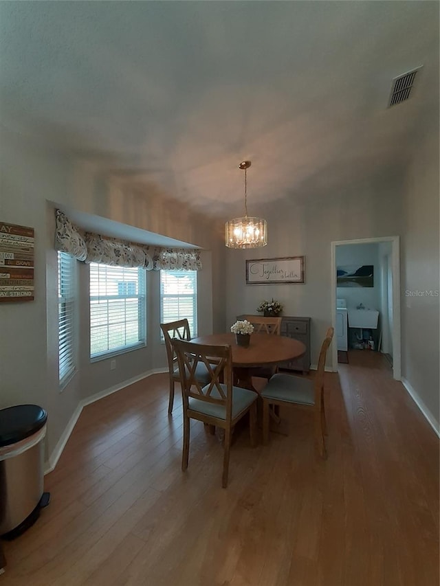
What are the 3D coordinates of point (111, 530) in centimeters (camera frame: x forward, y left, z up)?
(136, 61, -133)

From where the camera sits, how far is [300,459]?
6.24 feet

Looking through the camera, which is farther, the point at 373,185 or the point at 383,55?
the point at 373,185

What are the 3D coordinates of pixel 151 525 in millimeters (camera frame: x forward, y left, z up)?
(1385, 390, -1328)

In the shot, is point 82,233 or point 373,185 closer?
point 82,233

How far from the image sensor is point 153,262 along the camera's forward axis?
3.83 meters

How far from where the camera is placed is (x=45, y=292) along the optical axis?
1.83m

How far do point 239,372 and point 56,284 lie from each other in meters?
1.84

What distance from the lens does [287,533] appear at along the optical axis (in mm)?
1337

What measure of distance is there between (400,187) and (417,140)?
3.37ft

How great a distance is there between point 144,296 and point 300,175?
9.32ft

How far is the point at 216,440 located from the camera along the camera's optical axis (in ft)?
7.14

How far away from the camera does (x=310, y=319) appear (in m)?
4.02

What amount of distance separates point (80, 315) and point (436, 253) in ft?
12.4

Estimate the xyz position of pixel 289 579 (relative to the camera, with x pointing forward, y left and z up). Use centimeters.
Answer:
(113, -32, -133)

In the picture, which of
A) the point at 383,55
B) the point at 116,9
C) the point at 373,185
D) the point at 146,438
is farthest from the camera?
the point at 373,185

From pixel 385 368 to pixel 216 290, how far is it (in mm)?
3097

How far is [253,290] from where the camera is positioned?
14.9 ft

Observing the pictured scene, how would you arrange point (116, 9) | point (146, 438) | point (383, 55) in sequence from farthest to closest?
point (146, 438), point (383, 55), point (116, 9)

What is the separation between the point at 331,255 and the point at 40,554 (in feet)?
14.1

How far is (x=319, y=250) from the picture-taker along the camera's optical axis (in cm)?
404

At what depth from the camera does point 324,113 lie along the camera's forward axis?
1.97m

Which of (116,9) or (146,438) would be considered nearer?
(116,9)
